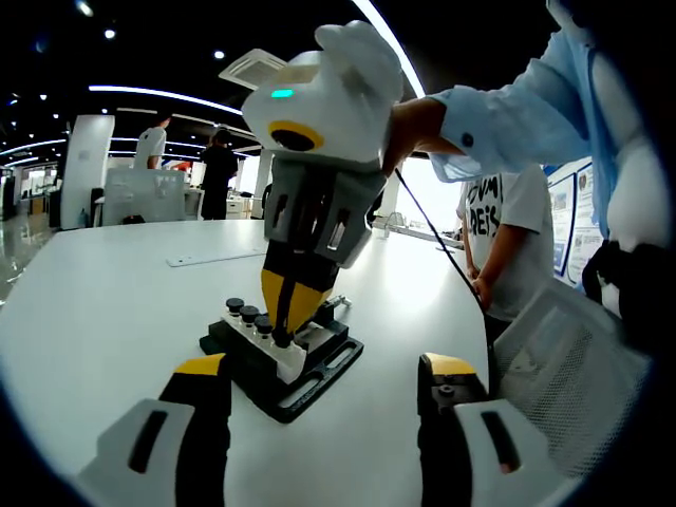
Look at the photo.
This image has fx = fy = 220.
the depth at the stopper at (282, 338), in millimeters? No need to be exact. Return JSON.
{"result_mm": 162}
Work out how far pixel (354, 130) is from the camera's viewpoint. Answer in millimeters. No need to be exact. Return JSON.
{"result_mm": 91}
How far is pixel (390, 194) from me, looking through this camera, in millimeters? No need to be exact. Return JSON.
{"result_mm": 5107}
